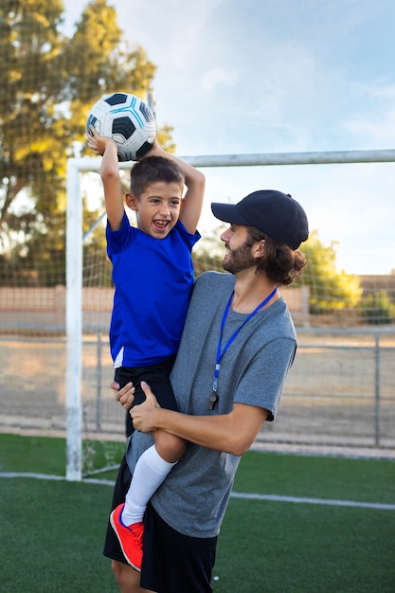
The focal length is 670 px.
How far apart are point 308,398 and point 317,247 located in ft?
12.6

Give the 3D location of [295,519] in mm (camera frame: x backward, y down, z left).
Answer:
(-5102, 1690, -739)

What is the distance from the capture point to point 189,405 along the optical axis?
2289 millimetres

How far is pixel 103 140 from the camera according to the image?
2.63m

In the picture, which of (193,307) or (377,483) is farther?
(377,483)

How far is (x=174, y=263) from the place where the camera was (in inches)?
98.2

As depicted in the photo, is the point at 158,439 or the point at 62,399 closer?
the point at 158,439

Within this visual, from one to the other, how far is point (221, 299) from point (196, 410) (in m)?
0.38

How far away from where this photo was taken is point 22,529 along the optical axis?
4.69 metres

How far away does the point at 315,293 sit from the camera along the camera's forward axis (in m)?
8.67

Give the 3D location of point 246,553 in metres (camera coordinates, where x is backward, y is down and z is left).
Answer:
(-4.38, 1.67, -0.32)

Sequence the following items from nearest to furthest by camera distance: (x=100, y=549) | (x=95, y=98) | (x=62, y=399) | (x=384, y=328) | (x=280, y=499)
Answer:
(x=100, y=549) → (x=280, y=499) → (x=384, y=328) → (x=62, y=399) → (x=95, y=98)

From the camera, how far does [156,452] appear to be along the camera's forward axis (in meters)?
2.23

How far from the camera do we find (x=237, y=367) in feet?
7.18

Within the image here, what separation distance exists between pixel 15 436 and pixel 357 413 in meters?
4.99

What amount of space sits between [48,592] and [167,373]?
1976mm

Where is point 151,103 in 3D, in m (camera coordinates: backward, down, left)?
(-6.32, -1.81, 0.44)

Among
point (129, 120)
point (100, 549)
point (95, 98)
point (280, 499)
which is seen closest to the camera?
point (129, 120)

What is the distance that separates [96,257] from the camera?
27.5 ft

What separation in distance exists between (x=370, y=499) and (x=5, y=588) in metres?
3.28

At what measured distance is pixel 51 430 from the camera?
8.95 meters

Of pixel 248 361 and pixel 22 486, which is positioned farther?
pixel 22 486

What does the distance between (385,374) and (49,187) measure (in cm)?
1346
